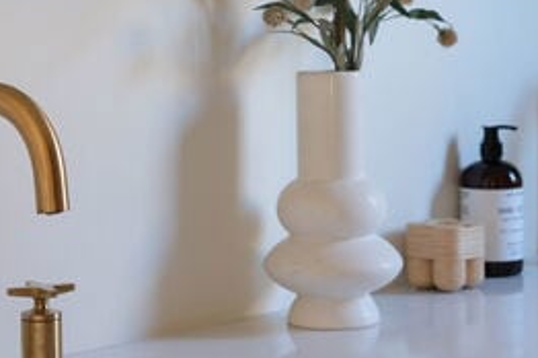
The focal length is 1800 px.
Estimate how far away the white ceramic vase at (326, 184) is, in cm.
182.4
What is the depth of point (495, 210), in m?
2.143
